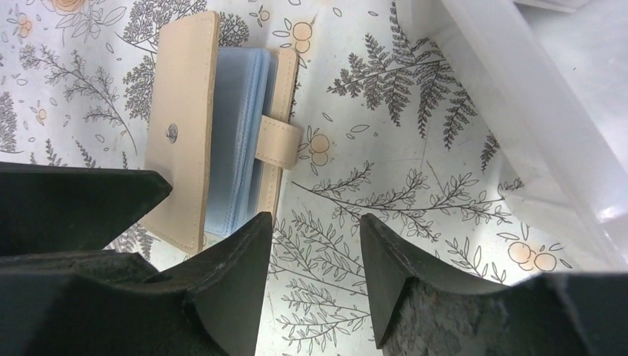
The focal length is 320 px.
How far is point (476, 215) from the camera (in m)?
0.145
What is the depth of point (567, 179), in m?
0.069
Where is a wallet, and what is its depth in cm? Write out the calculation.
Pixel: (225, 140)
Endpoints: (149, 127), (298, 143)
Size in pixels = sqrt((298 - 149)^2 + (143 - 127)^2) = 150 px
Actual size ≈ 7.6 cm
Depth = focal length * actual size / size in pixels = 320 * 7.6 / 150 = 16.2 cm
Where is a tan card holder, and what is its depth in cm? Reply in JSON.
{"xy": [179, 153], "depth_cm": 14.4}
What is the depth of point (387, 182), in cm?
15.7
